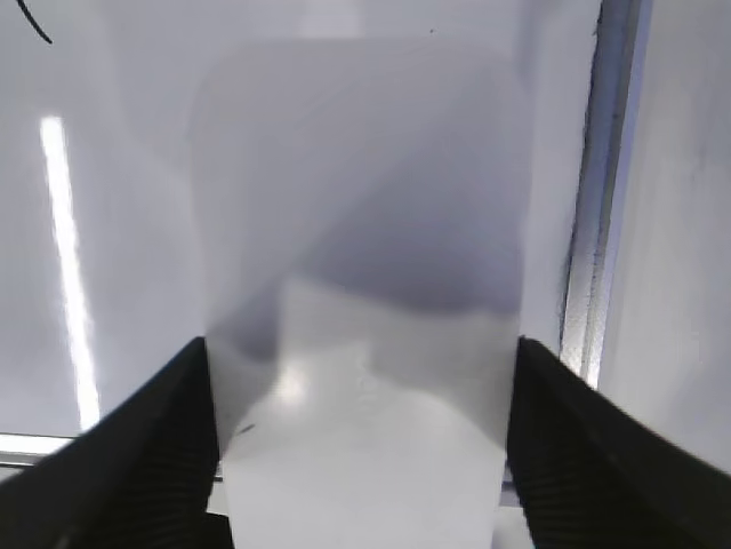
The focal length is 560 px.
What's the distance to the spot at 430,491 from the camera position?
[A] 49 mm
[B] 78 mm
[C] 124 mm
[C]
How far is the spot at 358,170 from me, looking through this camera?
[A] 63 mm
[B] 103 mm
[B]
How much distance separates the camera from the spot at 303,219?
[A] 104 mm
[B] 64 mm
[A]
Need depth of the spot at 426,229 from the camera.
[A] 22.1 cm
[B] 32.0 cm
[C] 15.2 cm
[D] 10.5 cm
[D]
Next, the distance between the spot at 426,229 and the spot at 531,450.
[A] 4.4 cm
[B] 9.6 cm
[A]
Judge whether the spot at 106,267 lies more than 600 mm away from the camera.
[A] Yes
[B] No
[B]
